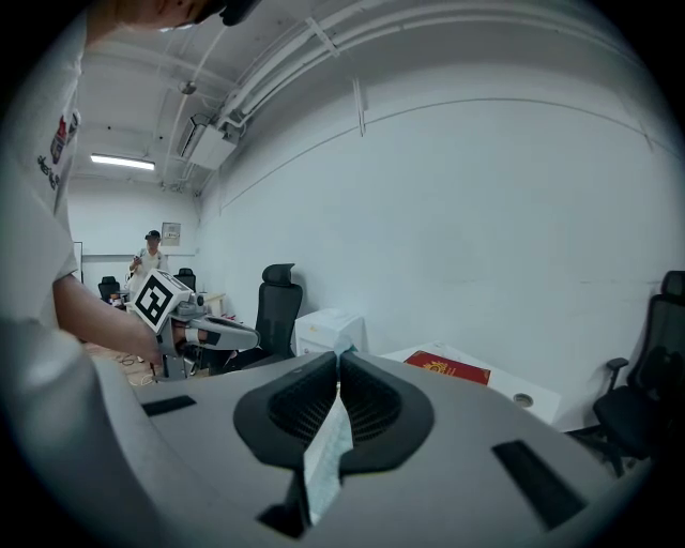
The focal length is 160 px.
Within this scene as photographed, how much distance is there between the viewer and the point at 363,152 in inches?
38.16

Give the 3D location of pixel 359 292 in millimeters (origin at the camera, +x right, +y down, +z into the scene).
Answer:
(109, 130, 1028)

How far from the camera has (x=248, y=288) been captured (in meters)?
1.81

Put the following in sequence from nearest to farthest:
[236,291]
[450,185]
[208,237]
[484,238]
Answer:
[484,238]
[450,185]
[236,291]
[208,237]

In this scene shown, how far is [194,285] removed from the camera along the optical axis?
9.184 feet

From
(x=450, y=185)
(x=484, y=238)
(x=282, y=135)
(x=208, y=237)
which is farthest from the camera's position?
(x=208, y=237)

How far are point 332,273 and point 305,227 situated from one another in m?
0.46

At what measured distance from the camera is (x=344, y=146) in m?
1.05

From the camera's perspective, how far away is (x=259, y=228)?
1654mm

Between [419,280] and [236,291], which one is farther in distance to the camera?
[236,291]

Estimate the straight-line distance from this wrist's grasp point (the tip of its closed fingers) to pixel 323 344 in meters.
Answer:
0.78

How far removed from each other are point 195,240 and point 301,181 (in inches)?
161.37

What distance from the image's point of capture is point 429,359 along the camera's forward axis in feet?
1.67

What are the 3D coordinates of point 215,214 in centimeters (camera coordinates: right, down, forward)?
(-242.3, -111.3, 253.4)

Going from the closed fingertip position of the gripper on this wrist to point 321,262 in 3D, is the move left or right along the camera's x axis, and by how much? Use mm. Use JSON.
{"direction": "left", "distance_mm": 145}

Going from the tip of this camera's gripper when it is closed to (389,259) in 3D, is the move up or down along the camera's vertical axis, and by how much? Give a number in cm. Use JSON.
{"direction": "up", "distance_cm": 12.9}

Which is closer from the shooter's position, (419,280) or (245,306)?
(419,280)

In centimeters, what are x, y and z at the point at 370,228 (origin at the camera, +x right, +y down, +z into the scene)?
(17.8, -27.3, 96.9)

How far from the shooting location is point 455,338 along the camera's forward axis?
0.72 metres

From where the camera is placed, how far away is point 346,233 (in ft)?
3.49

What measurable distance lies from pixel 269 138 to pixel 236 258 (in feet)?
5.47

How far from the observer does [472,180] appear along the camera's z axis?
64.3cm

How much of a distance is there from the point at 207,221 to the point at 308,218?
3237 millimetres

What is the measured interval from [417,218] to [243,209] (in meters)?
2.12

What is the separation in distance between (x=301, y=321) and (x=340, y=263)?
0.46 metres

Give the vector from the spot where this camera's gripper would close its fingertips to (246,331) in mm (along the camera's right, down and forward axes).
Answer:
(-135, 35, 107)

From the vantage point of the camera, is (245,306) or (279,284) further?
(245,306)
